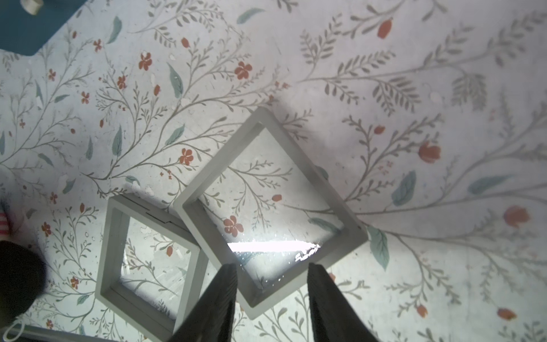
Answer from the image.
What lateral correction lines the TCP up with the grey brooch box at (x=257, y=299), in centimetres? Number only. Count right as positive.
-1.2
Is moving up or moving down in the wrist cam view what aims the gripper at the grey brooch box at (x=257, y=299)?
down
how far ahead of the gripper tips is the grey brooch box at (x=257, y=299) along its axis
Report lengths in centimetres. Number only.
3.1
